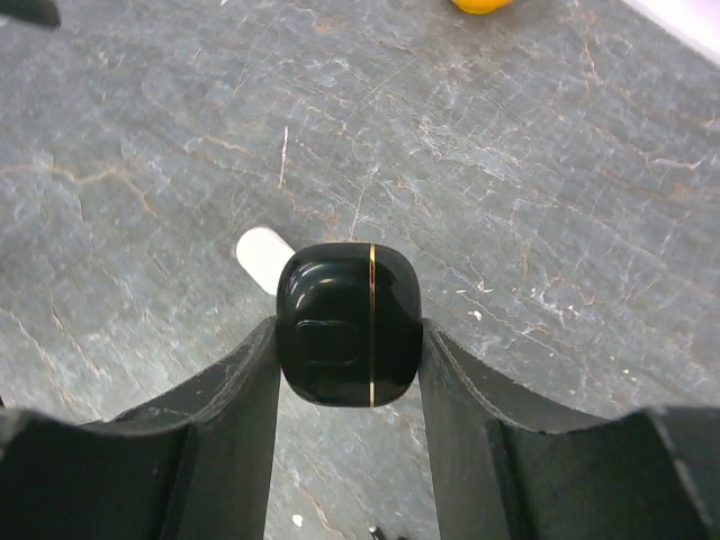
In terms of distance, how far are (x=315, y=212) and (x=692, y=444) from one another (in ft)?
1.232

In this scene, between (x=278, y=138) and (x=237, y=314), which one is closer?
(x=237, y=314)

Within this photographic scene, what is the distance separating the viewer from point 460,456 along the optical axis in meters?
0.088

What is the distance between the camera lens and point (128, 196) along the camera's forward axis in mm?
418

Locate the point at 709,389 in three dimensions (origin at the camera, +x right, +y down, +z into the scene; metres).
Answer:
(0.260, 0.088, 0.322)

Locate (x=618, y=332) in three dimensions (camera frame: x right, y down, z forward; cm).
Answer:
(20.4, 4.8, 34.2)

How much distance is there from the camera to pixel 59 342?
0.371m

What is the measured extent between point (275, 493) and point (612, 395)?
260 mm

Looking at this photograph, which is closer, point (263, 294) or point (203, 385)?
point (203, 385)

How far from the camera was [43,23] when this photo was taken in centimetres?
21.8

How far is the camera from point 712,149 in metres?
0.392

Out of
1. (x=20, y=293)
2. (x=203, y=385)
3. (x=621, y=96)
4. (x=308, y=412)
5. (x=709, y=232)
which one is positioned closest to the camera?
(x=203, y=385)

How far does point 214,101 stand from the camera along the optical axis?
1.481ft

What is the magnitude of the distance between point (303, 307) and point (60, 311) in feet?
1.153

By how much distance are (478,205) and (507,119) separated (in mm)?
98

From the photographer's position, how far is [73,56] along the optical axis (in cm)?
48.9

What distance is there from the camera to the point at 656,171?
38.8 cm

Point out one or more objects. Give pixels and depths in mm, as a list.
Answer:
- charging case (338, 309): 128 mm
